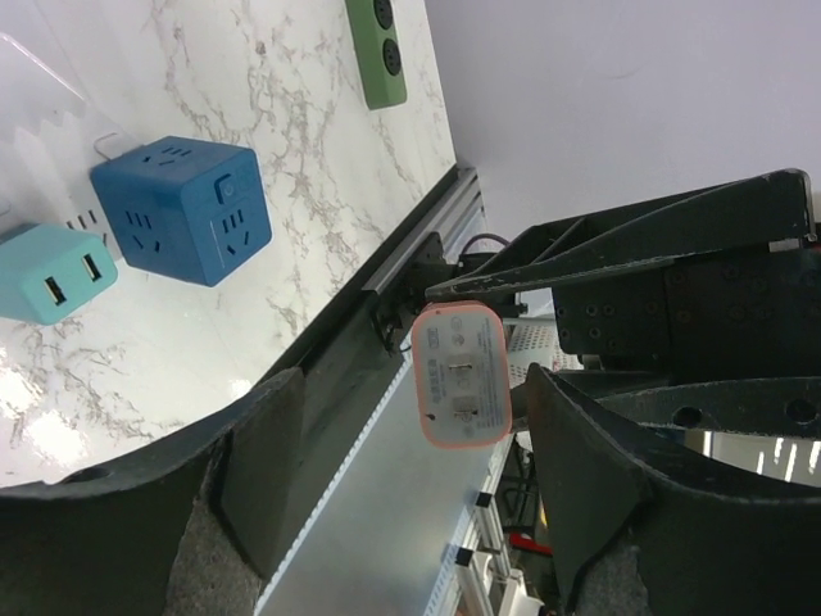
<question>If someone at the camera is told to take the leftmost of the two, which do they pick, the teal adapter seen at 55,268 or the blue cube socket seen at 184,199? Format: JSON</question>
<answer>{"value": "the teal adapter"}</answer>
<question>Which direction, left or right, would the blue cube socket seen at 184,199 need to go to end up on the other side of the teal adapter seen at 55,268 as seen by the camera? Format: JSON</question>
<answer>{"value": "left"}</answer>
